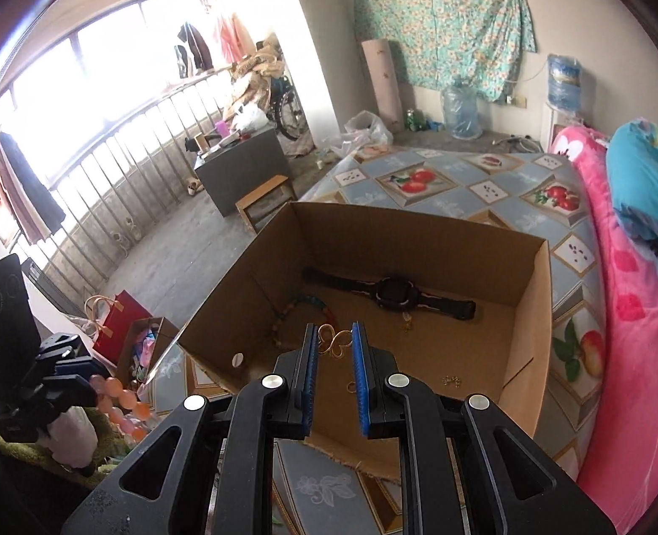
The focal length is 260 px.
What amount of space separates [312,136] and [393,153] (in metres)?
1.508

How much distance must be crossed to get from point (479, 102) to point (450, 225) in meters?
1.930

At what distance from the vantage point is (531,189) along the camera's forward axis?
0.366 meters

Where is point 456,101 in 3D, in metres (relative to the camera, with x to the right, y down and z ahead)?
(0.874, -1.163, 1.377)

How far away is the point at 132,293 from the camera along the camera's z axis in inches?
56.76

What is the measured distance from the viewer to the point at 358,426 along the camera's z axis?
23.5cm

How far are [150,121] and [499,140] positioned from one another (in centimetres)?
294.0

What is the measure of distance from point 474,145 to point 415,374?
69.72 inches

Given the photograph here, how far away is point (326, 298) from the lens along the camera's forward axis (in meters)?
0.361

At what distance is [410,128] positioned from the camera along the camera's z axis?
5.795 ft

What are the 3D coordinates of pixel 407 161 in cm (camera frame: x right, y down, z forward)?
(18.8, -25.7, 56.8)

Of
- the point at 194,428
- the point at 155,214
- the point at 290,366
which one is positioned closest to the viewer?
the point at 194,428

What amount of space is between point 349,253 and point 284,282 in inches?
4.03

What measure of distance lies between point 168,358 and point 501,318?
19.97 inches

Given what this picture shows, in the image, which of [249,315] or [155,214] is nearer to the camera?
[249,315]

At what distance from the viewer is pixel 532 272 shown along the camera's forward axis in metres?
0.213

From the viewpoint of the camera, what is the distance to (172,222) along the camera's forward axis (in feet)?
6.420

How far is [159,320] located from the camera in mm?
917

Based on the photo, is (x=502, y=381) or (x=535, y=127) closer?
(x=502, y=381)

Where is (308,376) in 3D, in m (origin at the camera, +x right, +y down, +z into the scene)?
(-0.008, 0.039, 0.087)

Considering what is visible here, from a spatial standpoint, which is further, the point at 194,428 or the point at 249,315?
the point at 249,315

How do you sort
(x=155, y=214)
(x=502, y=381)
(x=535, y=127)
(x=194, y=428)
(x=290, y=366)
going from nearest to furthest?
(x=194, y=428) < (x=290, y=366) < (x=502, y=381) < (x=535, y=127) < (x=155, y=214)

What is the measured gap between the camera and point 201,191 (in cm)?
217.0
